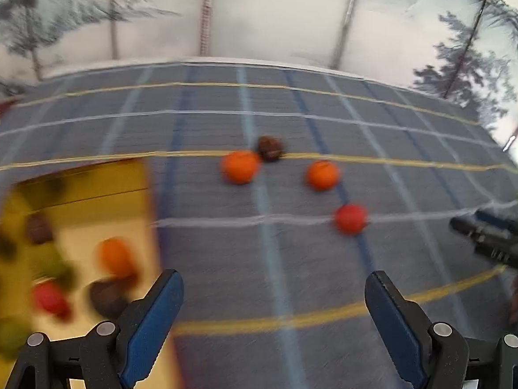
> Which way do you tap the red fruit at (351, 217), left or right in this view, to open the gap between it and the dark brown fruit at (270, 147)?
right
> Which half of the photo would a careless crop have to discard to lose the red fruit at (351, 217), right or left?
right
